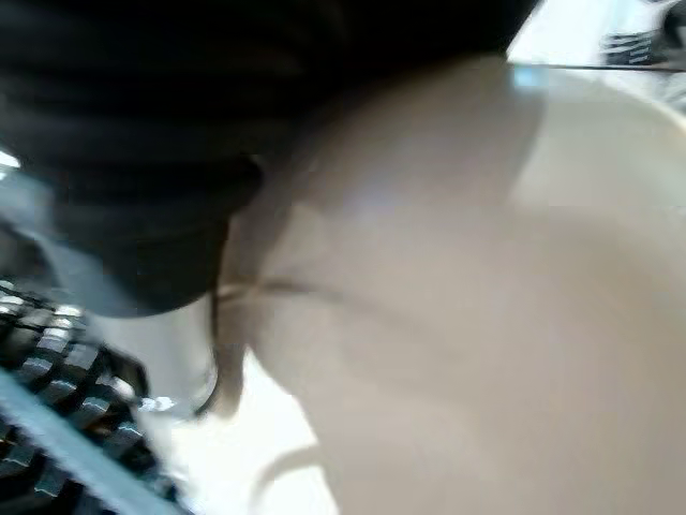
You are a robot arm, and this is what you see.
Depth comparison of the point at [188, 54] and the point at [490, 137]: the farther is the point at [490, 137].
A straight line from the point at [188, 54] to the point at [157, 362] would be 108 millimetres long.
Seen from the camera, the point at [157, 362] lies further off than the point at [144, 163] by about 44 millimetres.
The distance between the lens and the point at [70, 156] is 84 millimetres.
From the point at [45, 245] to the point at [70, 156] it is 32 millimetres.
